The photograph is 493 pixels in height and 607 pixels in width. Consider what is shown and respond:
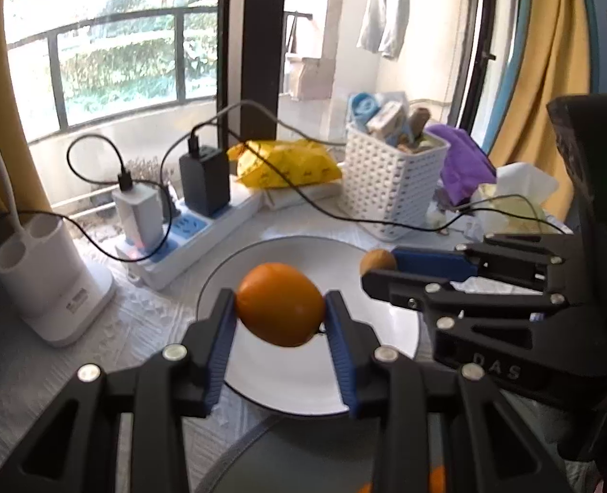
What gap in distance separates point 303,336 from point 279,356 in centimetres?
11.6

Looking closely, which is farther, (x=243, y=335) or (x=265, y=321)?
(x=243, y=335)

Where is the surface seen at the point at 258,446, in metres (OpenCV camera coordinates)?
(-0.027, 0.135, 0.162)

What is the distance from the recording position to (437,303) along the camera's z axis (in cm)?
11.7

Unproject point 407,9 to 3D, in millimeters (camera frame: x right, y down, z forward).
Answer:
(508, -1057, 946)

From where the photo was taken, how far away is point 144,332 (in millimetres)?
216

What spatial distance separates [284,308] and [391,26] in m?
1.397

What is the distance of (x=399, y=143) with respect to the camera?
286 mm

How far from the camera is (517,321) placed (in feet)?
0.297

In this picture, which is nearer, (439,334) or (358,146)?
(439,334)

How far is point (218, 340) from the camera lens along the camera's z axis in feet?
0.283

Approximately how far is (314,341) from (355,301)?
57 mm

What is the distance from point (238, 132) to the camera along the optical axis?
0.376 metres

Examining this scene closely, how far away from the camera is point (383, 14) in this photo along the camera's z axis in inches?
44.90

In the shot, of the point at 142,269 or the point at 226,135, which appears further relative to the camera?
the point at 226,135

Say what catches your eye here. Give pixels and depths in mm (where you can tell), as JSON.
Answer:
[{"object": "white plate", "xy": [395, 333], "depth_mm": 224}, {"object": "grey mat", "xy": [290, 486]}]

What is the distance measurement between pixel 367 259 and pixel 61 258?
0.851 ft

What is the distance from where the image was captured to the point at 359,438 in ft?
0.564
